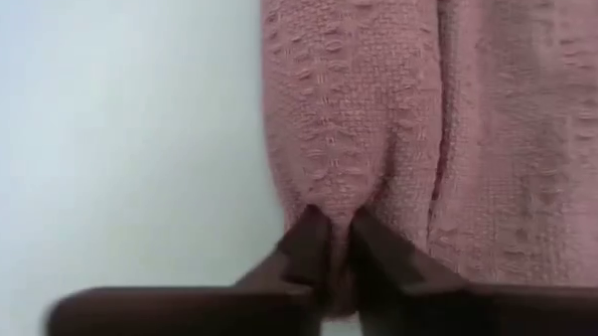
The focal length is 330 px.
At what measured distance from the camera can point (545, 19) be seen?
0.110 meters

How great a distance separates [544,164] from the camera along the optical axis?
0.348 ft

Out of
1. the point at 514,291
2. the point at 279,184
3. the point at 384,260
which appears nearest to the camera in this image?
the point at 514,291

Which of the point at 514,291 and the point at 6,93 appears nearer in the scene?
the point at 514,291

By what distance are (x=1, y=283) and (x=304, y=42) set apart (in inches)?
5.02

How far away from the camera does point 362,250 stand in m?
0.083

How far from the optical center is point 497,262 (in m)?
0.105

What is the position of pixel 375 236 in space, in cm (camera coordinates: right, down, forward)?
(1.9, 1.7, 8.1)

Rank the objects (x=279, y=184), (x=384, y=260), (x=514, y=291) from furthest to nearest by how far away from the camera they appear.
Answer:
(x=279, y=184), (x=384, y=260), (x=514, y=291)

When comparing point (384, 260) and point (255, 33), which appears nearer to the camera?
point (384, 260)

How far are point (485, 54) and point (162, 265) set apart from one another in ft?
0.428

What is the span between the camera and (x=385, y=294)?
0.070 metres

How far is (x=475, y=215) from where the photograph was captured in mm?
106

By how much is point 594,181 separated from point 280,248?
0.105 metres

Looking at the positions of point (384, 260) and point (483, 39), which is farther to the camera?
point (483, 39)

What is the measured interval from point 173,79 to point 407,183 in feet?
0.279

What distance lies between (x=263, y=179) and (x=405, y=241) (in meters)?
0.050

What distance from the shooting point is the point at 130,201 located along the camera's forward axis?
10.9cm

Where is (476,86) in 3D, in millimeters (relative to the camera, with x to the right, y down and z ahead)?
(60, -28, 110)

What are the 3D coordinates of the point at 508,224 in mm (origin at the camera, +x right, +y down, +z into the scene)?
(68, 19, 105)

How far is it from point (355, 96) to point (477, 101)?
4.4cm

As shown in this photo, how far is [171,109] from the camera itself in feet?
0.365

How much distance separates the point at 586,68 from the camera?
10.7 centimetres
